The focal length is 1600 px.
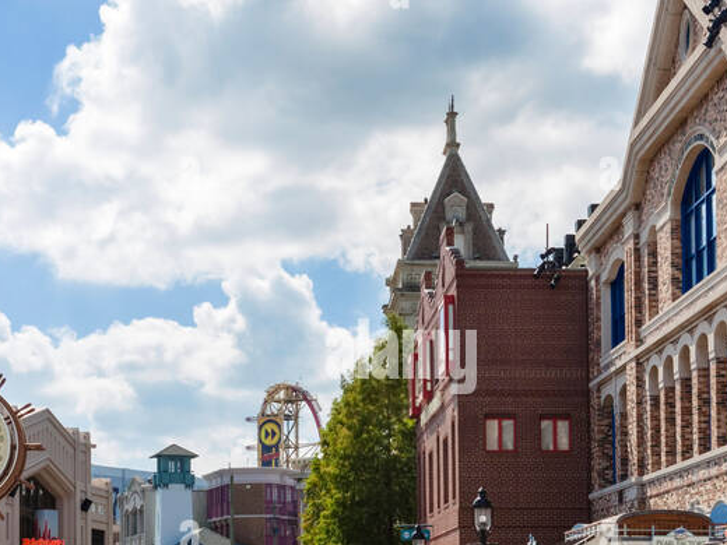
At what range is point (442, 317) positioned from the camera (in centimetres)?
5198

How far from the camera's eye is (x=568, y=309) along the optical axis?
48.4 meters

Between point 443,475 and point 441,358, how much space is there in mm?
3890

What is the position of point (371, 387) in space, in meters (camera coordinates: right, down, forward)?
(0.30, 4.49, 62.14)

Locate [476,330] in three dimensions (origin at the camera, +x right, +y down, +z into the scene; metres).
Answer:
(3.40, 1.76, 48.23)

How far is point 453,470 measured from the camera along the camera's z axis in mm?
49340

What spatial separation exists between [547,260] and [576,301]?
231 cm

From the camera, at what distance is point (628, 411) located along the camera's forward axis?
41.6 meters

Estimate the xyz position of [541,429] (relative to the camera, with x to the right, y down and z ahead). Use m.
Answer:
(5.38, 4.74, 47.97)

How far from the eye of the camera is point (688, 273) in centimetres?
3606

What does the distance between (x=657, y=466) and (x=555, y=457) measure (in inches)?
371

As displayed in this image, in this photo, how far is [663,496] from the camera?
121ft

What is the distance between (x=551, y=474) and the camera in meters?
47.7

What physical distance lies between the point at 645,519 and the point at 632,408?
11.8m

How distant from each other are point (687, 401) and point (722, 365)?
8.88ft

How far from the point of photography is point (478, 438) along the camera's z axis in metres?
47.9

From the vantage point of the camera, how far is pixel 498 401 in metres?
47.8
